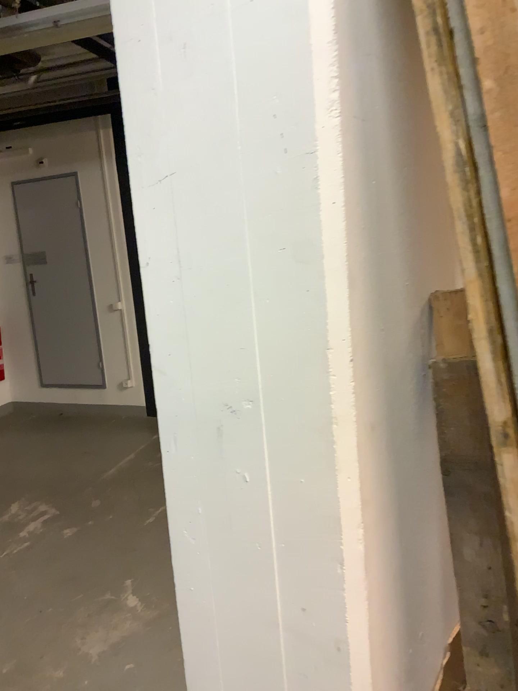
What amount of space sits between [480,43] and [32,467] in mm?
4605

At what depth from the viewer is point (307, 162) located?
724 millimetres

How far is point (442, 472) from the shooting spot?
94 centimetres

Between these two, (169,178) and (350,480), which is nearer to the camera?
(350,480)

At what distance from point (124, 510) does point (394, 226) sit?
322 centimetres

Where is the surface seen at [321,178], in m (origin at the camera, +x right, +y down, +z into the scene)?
(0.08, -0.20, 0.72)

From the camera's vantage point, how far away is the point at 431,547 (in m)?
1.02

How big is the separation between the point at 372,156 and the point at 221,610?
767 millimetres

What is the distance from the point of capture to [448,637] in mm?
1070

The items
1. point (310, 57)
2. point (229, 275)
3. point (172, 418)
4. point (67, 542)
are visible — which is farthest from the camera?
point (67, 542)

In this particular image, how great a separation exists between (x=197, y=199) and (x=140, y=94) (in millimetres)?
203

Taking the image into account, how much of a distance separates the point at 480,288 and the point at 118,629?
7.85 feet

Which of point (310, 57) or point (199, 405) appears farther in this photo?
point (199, 405)

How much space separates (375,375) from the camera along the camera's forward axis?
0.81 meters

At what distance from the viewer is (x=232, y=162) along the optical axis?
800mm

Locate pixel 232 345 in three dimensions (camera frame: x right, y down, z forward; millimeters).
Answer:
(-39, 11, 863)

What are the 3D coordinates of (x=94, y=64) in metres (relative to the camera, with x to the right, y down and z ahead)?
(-1.07, -1.79, 3.78)

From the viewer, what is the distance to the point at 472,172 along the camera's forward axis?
0.62 meters

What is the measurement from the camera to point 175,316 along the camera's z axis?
93 cm

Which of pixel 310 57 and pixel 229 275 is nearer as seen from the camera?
pixel 310 57

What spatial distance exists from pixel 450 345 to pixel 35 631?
7.86 ft

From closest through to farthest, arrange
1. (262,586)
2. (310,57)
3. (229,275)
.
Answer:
(310,57)
(229,275)
(262,586)

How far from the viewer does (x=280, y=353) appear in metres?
0.81
